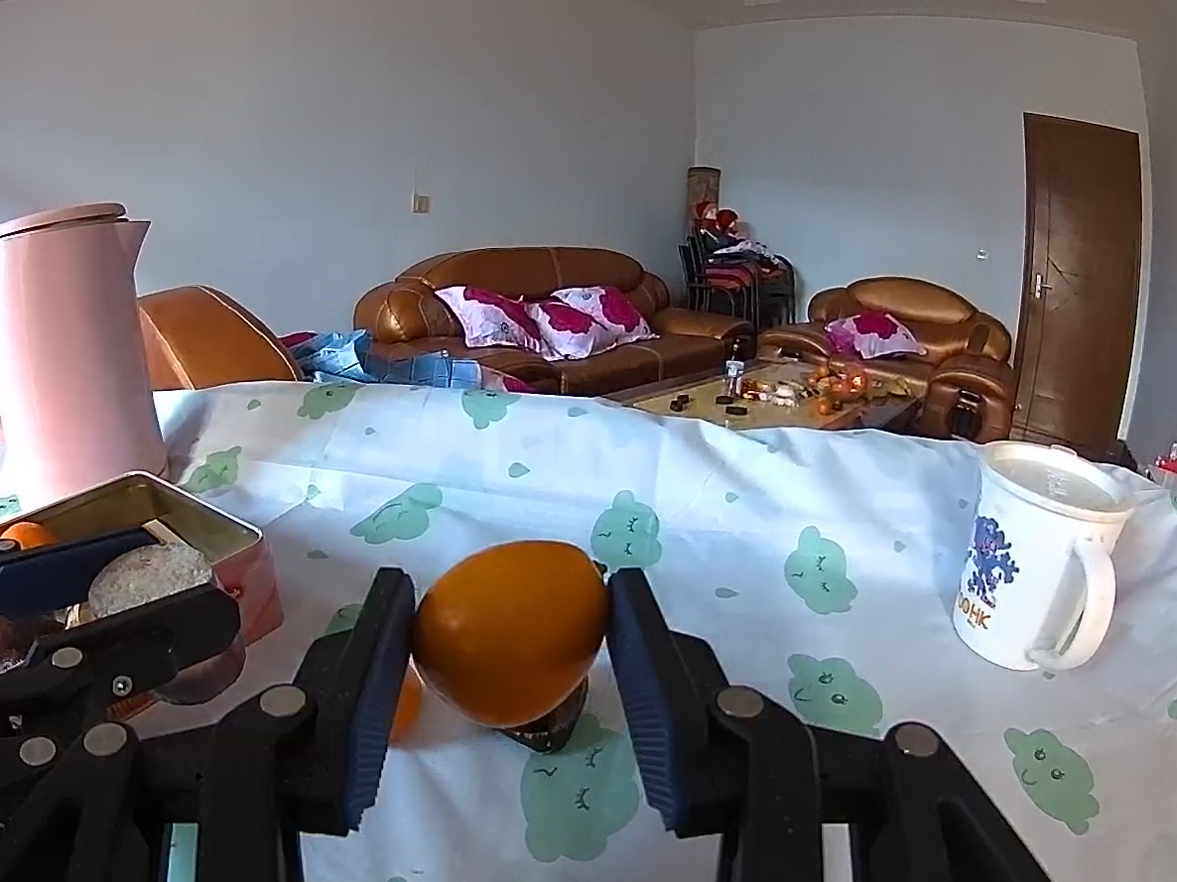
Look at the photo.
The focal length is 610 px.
Do you know how wide the orange is in centimetres? Answer in JSON.
=> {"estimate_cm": 3.5}
